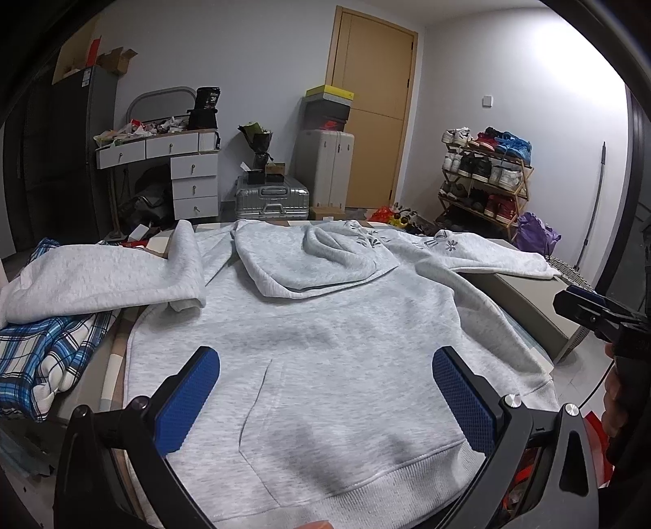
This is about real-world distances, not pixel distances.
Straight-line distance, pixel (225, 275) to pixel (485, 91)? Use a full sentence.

The vector from pixel (225, 275) to pixel (485, 91) has a length of 211.4 cm.

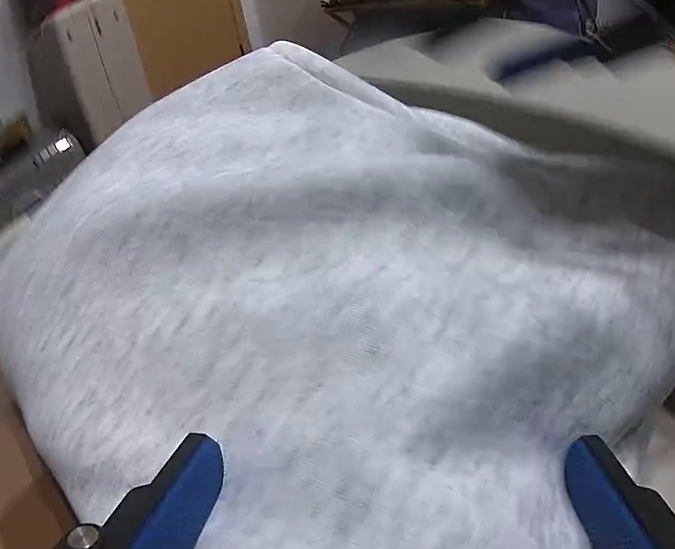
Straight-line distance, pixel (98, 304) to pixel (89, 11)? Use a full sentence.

The vector from pixel (98, 304) to pixel (89, 11) has a length of 156.8 cm.

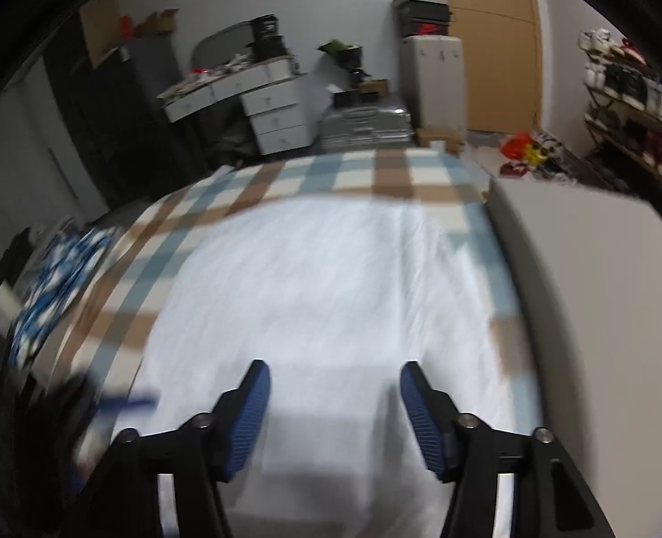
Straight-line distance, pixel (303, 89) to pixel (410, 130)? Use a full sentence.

The vector from pixel (303, 89) to pixel (410, 130) has a length of 73.6 cm.

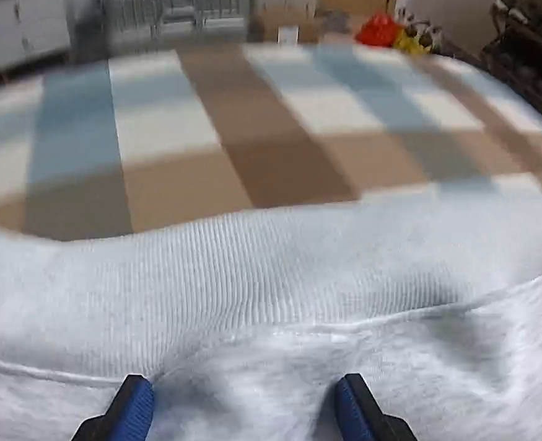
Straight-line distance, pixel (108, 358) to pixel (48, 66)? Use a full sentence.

The vector from pixel (108, 358) to pixel (48, 66) has a length of 145.5 cm.

